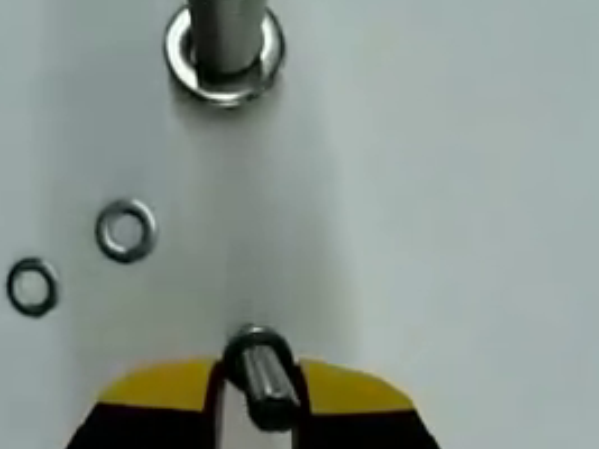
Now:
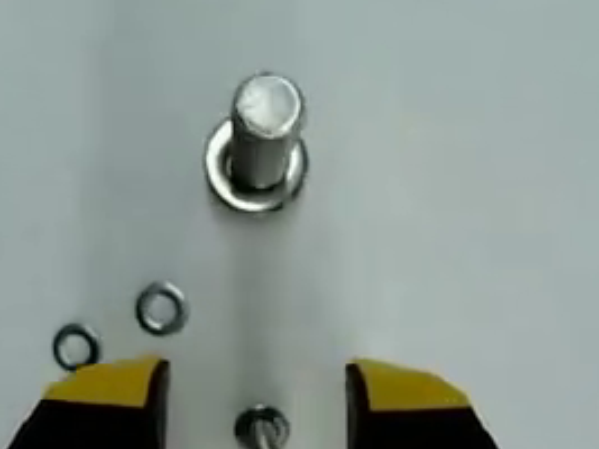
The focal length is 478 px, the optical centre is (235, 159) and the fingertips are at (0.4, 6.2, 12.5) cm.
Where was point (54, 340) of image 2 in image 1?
[8, 278]
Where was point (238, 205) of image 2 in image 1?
[207, 95]
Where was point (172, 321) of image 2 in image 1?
[139, 243]
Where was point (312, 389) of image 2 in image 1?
[304, 309]
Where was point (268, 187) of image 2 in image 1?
[239, 71]
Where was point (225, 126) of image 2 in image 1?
[183, 14]
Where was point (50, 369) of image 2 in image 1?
[5, 312]
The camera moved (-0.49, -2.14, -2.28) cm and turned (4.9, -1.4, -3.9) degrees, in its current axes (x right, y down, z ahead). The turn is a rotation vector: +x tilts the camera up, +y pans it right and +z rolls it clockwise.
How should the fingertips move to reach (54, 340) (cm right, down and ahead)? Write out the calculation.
In image 1: (8, 278)
Lens distortion: noticeable, but triangulation still works here
With the camera's turn undone = (8, 278) rotated by (-4.9, 1.4, 3.9) degrees = (8, 305)
Parallax in x = 8 − 54 = -46 px
Pixels from centre = 8 − 235 = -227 px
Depth = (focal length × move right − pixels from centre × move ahead) / parallax = (478 × (-0.49) − (-227) × (-2.28)) / (-46) = (-234.22 − 517.56) / (-46) = -751.78 / (-46) = 16.3 cm
Right of the camera ≈ -6.9 cm
Down from the camera ≈ 6.9 cm
From the fingertips = (right, down, depth) − fingertips = (-6.9, 6.9, 16.3) − (0.4, 6.2, 12.5) = (-7.3, 0.7, 3.8) cm
Is that point where the fingertips would close? no
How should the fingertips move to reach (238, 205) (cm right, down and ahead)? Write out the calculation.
In image 1: (207, 95)
Lens distortion: small
With the camera's turn undone = (207, 95) rotated by (-4.9, 1.4, 3.9) degrees = (222, 135)
Parallax in y = 135 − 205 = -70 px
Pixels from centre = 135 − 159 = -24 px
Depth = (focal length × move down − pixels from centre × move ahead) / parallax = (478 × (-2.14) − (-24) × (-2.28)) / (-70) = (-1022.92 − 54.72) / (-70) = -1077.64 / (-70) = 15.4 cm
Right of the camera = (x − centre x) × depth / focal length = (238 − 235) × 15.4 / 478 = 0.1 cm
Down from the camera = (y − centre y) × depth / focal length = (205 − 159) × 15.4 / 478 = 1.5 cm
From the fingertips = (right, down, depth) − fingertips = (0.1, 1.5, 15.4) − (0.4, 6.2, 12.5) = (-0.3, -4.7, 2.9) cm
Is that point where the fingertips would close? no
